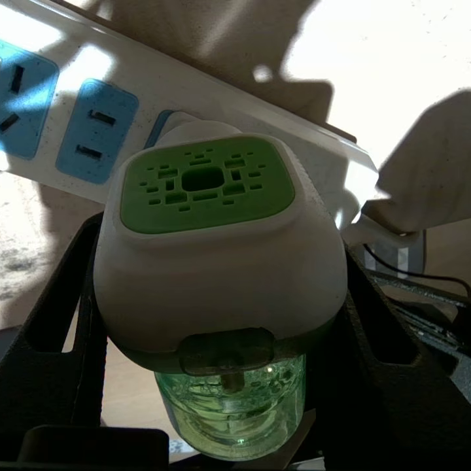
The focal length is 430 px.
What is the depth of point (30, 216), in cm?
19.0
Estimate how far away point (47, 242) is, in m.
0.20
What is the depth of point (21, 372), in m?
0.08
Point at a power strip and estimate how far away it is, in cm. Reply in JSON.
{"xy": [19, 87], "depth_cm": 13.2}
